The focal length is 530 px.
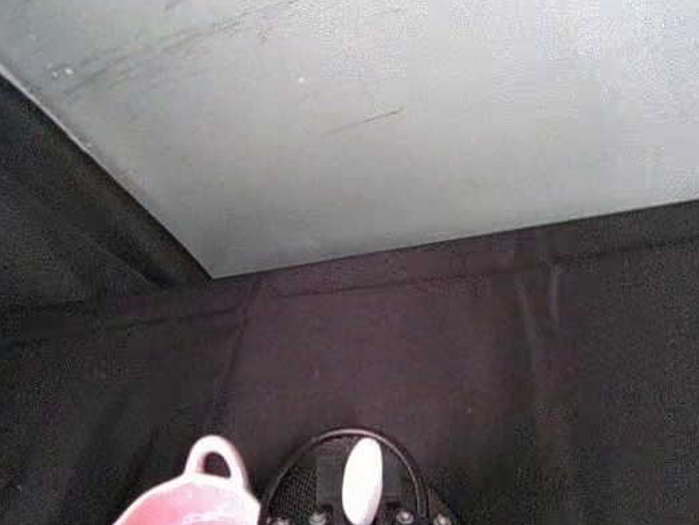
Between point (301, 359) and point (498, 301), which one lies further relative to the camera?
point (301, 359)

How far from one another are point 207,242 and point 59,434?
55.7 cm

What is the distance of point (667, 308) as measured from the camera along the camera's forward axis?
13.78 inches

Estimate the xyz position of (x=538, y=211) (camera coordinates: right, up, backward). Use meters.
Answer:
(0.295, 0.079, -0.845)

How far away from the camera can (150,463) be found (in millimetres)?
461

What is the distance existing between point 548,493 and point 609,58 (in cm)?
53.5

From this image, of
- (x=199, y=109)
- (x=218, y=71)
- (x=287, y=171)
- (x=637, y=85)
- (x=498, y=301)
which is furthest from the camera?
(x=287, y=171)

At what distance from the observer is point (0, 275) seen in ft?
2.80

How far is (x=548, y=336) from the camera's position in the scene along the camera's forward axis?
1.225 ft

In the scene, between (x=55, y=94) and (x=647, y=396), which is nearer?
(x=647, y=396)

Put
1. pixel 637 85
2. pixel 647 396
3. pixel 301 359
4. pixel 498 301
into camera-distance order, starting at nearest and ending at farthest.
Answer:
1. pixel 647 396
2. pixel 498 301
3. pixel 301 359
4. pixel 637 85

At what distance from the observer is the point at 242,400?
0.46 metres

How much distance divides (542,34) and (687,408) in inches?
18.72

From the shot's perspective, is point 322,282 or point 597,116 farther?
point 597,116

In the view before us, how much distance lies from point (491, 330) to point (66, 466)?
0.43 metres

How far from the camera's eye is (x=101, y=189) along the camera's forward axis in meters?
0.90

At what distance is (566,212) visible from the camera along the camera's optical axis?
839 millimetres

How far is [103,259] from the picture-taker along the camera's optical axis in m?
0.97

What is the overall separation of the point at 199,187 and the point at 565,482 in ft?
2.55

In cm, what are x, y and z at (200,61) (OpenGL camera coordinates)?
(-20.7, 27.9, -72.6)

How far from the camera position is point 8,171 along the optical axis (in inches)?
32.47

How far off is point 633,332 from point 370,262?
222 mm

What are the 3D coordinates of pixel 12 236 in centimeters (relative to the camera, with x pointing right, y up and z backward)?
(-56.6, 4.3, -85.3)
